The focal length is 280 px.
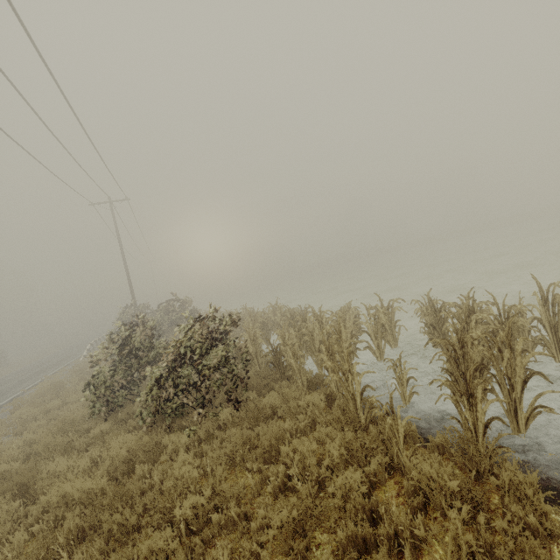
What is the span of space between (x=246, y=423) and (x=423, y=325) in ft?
27.0

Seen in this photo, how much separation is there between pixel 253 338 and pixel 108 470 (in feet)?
15.8

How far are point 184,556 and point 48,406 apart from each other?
36.2 ft

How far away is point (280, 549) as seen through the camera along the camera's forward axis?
3.33m

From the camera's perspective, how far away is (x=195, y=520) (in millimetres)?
3961

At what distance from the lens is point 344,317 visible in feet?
28.9

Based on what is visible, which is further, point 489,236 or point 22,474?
point 489,236

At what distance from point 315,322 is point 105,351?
6.84 meters

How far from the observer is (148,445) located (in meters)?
5.83

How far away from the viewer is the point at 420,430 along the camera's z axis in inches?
194

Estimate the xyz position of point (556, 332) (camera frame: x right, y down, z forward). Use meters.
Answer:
(5.69, 1.09, 5.75)

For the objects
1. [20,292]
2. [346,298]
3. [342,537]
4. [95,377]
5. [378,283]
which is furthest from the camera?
[20,292]

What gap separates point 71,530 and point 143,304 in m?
19.4

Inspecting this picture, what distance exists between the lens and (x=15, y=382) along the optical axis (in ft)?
65.5

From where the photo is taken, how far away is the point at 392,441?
4078 millimetres

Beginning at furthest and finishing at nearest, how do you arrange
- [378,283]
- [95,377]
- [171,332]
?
1. [378,283]
2. [171,332]
3. [95,377]

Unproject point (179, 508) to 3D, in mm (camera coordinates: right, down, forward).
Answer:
(-1522, 3476, 4254)

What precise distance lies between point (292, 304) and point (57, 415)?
732 inches

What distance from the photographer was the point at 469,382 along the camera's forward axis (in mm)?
3635

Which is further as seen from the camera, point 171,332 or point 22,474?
point 171,332

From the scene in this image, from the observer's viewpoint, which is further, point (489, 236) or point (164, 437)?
point (489, 236)

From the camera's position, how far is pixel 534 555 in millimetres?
2525
